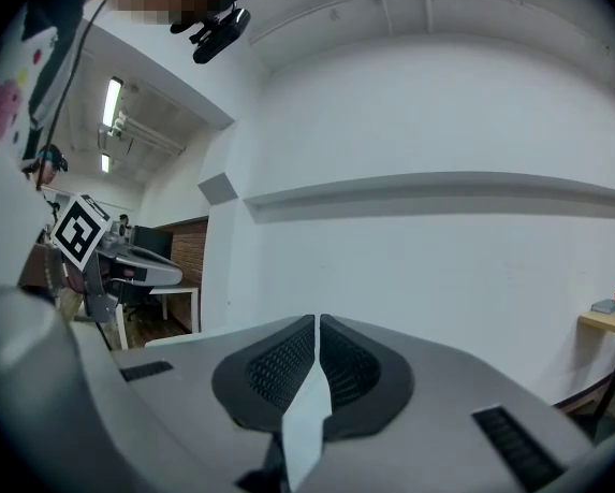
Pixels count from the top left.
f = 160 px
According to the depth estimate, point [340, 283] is 87.8 centimeters from the camera.
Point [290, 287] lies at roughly 103.7 centimeters from the camera.
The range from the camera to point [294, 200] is 107.4 centimeters.
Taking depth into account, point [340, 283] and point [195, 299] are 164.8 centimeters apart.
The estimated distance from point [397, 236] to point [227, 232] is 112.2 centimeters.
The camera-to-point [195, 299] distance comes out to 160.0 centimeters.
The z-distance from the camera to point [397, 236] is 75.0 centimeters.
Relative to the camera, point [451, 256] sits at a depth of 60.9 centimeters.
